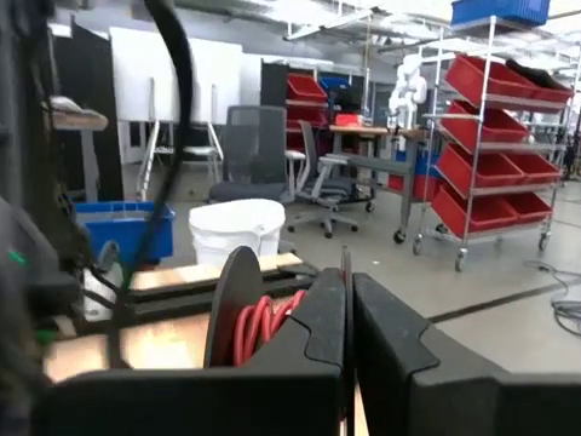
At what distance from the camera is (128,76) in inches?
153.44

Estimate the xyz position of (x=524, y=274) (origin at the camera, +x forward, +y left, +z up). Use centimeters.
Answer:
(273.9, -170.2, -40.9)

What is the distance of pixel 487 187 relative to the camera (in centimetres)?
280.9

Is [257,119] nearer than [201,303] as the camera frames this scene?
No

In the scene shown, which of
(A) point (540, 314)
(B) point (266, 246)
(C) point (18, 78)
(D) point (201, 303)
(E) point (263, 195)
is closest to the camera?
(C) point (18, 78)

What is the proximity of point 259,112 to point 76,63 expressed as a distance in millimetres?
1659

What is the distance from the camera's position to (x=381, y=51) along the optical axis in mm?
5260

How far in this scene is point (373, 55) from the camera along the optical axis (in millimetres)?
5292

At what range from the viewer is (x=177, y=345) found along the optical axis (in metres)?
0.470

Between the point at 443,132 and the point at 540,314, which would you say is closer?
the point at 540,314

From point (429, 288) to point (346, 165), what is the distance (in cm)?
146.3

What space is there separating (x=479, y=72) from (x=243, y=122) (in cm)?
173.3

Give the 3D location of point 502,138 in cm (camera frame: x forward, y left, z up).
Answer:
(279.0, -156.3, 58.3)

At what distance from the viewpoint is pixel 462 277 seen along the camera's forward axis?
266.1 centimetres

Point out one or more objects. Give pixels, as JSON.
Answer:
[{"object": "dark spool", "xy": [239, 303]}]

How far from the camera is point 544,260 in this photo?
118.75 inches

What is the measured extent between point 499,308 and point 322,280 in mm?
2530

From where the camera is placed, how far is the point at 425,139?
3179 millimetres
